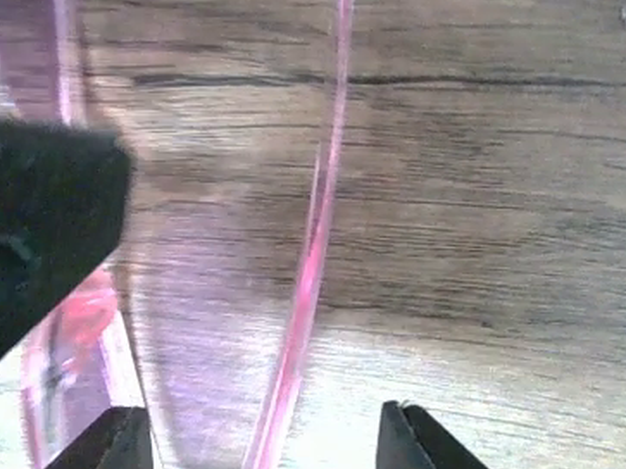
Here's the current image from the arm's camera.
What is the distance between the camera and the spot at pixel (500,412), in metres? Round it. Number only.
0.12
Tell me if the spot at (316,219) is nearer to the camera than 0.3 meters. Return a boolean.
True
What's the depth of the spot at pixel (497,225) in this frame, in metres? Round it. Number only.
0.12
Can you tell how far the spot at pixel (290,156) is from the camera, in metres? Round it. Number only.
0.12
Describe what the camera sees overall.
A see-through, pink-tinted object lies over a wood-grain surface, with a bright pink streak running up the middle of the view. A dark, blurry shape juts in from the left, and two dark gripper tips show at the bottom edge.
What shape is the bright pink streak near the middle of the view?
Long, thin and slightly curved
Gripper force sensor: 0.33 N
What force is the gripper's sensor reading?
0.33 N
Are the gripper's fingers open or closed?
Open
